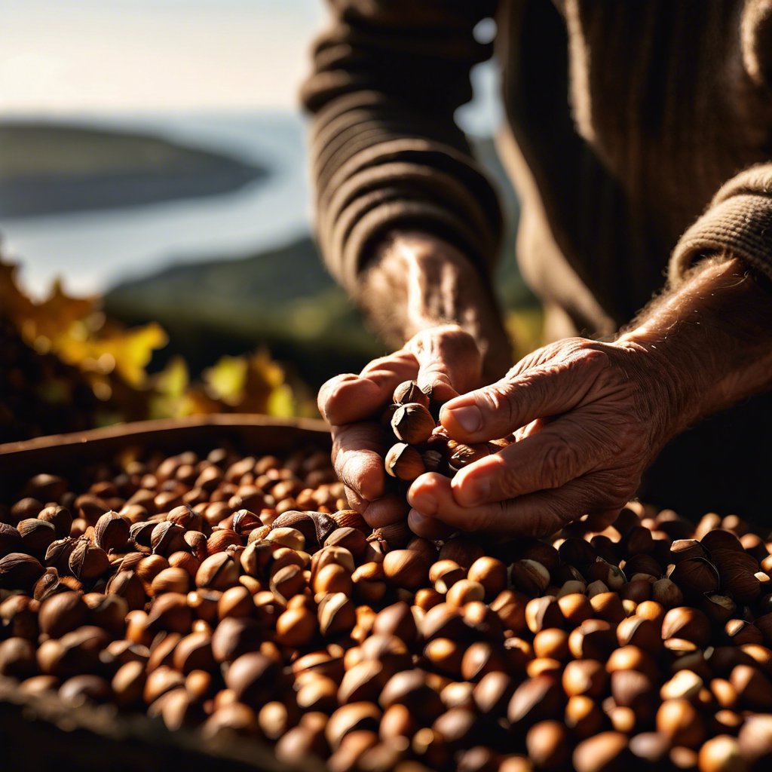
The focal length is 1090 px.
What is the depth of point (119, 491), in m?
0.512
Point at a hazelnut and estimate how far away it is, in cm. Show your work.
Position in the image: (412, 695)
Opposite edges: (386, 682), (442, 709)
Size in the image = sqrt((442 - 386)^2 + (709 - 682)^2) = 62 px
Physical size: about 2.0 cm
Distance from the camera = focal length * physical size / size in the image = 1090 * 2.0 / 62 = 35.2 cm
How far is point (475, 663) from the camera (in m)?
0.369
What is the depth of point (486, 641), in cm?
38.1
